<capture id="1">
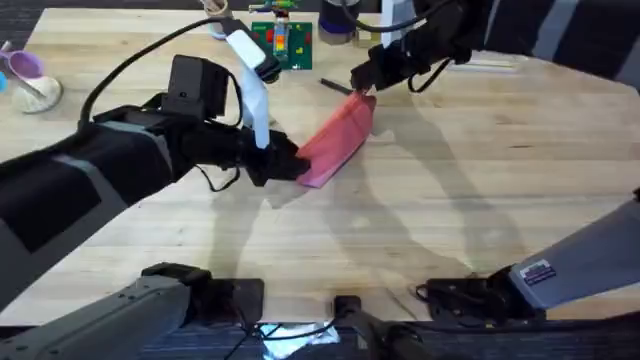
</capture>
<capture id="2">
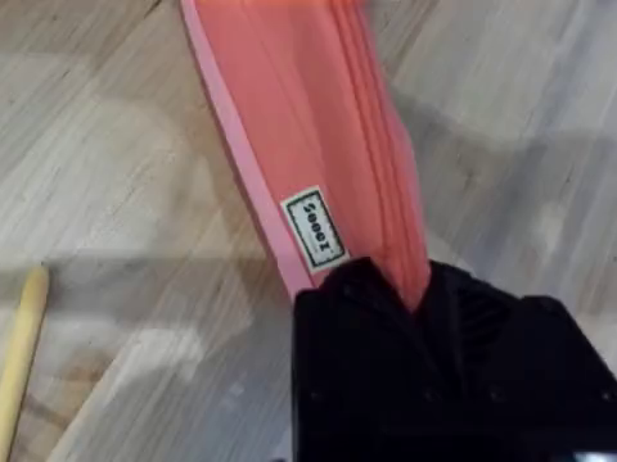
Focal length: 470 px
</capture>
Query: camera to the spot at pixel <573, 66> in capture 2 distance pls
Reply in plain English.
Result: Depth: 34.5 cm.
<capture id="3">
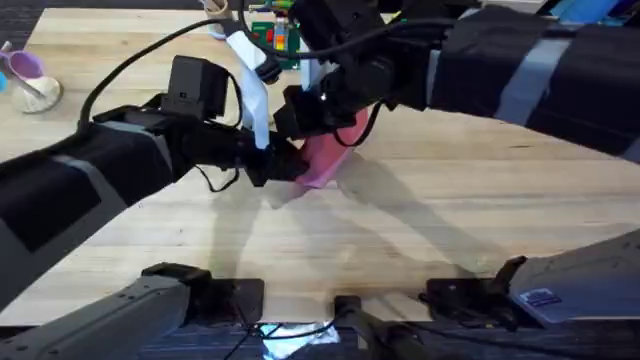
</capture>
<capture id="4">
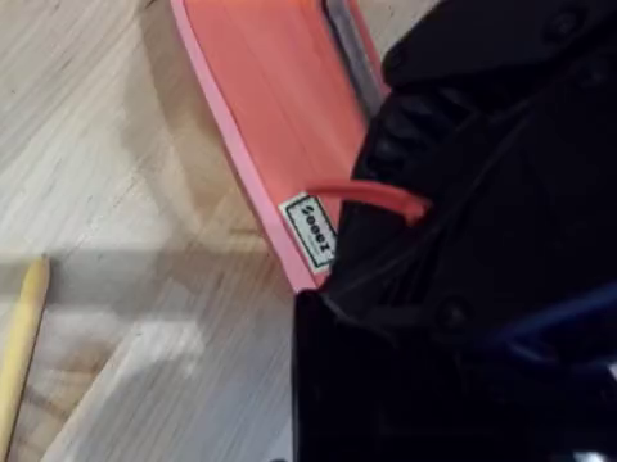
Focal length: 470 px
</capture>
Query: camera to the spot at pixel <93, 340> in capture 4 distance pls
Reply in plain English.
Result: It's 21.6 cm away.
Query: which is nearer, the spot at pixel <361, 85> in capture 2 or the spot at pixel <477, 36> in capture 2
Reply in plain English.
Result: The spot at pixel <361, 85> in capture 2, it seems.
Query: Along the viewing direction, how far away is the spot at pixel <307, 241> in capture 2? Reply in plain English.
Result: I'd estimate 20.6 cm.
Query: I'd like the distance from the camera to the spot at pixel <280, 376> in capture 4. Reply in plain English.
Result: 23.9 cm from the camera.
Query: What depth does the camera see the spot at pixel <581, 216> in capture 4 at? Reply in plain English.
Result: Its depth is about 9.3 cm.
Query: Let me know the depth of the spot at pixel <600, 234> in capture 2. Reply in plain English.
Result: It's about 32.3 cm away.
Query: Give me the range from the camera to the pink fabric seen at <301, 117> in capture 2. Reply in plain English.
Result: About 19.8 cm.
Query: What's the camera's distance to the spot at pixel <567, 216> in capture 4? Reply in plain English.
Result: It's 9.5 cm away.
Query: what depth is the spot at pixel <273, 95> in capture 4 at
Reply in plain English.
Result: Close to 17.7 cm.
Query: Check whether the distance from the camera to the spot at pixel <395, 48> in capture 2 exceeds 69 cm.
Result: No.
